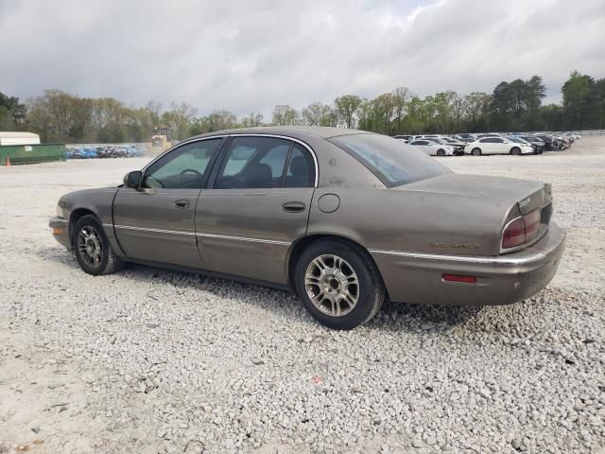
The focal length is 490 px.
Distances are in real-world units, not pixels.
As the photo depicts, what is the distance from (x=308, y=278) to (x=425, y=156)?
1748mm

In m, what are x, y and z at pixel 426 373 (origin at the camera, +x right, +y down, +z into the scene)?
(0.77, 0.91, 3.03)

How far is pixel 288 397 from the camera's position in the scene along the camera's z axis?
111 inches

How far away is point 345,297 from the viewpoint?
357 centimetres

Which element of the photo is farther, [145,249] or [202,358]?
[145,249]

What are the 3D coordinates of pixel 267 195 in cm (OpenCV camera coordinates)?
(-28, -25, 391)

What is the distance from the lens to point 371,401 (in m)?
2.76

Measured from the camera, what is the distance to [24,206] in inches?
459

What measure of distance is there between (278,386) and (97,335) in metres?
1.63

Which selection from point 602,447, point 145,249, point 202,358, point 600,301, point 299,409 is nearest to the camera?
point 602,447

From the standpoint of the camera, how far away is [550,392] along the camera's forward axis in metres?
2.73

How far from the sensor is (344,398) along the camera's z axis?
9.19ft

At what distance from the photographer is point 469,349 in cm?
329

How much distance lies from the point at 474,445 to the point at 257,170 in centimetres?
262

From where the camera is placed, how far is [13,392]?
2957mm

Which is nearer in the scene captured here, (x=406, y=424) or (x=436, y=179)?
(x=406, y=424)

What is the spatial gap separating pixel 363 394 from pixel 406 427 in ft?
1.18

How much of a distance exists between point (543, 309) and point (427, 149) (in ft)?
117

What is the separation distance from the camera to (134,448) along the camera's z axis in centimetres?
243

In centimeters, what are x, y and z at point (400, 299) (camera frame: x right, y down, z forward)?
(69, 51, 343)

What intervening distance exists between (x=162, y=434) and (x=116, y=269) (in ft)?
10.2

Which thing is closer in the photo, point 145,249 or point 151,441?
point 151,441

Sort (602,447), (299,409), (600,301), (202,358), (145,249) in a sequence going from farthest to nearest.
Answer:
(145,249)
(600,301)
(202,358)
(299,409)
(602,447)
